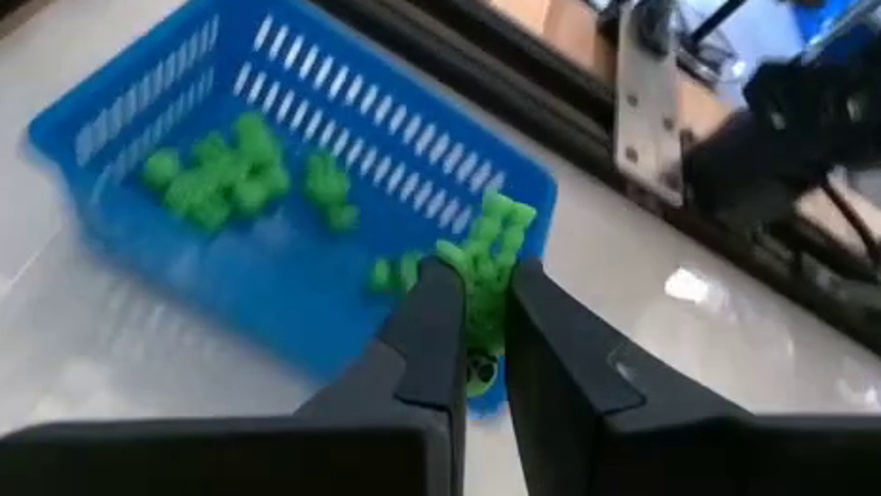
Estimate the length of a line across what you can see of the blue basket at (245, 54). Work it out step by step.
True size ≈ 12.1 cm
Opposite edges: (203, 310), (379, 53)
Size in the image = √((379 − 203)² + (310 − 53)²) = 311 px
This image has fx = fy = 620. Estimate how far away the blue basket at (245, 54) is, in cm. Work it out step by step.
Depth = focal length × true size ÷ size in the image = 620 × 12.1 ÷ 311 = 24.1 cm
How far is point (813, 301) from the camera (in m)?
0.40
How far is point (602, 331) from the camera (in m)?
0.08
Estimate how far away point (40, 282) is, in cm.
20.5
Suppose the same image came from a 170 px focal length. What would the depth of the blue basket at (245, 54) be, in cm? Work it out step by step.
Depth = focal length × true size ÷ size in the image = 170 × 12.1 ÷ 311 = 6.6 cm
